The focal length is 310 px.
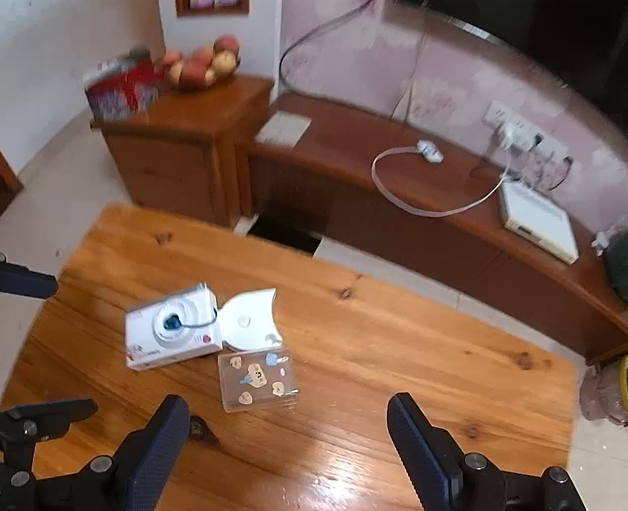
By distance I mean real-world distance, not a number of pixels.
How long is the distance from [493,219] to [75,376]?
1.01m

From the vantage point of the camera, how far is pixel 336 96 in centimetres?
106.7

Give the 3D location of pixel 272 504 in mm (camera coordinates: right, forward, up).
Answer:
(-30, 189, -193)

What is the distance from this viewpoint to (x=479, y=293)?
1.04 metres

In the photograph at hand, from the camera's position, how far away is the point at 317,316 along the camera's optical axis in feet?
0.94

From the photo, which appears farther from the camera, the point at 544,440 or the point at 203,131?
the point at 203,131

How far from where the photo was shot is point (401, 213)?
89.8cm

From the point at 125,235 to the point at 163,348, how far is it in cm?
16.3

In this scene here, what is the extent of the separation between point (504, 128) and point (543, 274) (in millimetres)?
492

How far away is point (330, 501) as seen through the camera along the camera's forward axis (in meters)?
0.20

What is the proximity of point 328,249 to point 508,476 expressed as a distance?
1076 mm

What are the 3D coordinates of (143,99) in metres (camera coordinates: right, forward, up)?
(-0.487, 0.765, 0.498)

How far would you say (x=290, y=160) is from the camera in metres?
0.88

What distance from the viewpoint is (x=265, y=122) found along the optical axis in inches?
37.46

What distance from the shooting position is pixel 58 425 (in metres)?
0.10

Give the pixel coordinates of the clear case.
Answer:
(258, 380)

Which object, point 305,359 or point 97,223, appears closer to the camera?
point 305,359

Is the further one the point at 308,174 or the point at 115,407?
the point at 308,174
